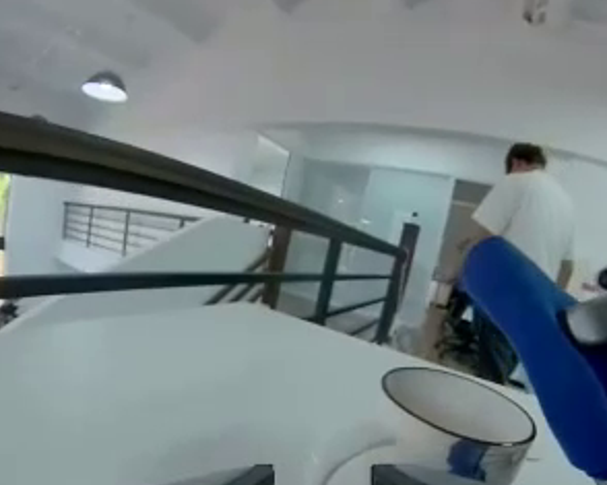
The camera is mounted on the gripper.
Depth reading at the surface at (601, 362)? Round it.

12 cm

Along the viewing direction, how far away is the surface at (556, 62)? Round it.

233 cm

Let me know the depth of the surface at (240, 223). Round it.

330 cm

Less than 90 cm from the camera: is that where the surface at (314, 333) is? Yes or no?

yes

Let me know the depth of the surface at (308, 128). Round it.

368 cm

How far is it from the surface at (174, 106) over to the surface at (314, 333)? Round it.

488 cm

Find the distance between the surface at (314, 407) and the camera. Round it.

29 cm

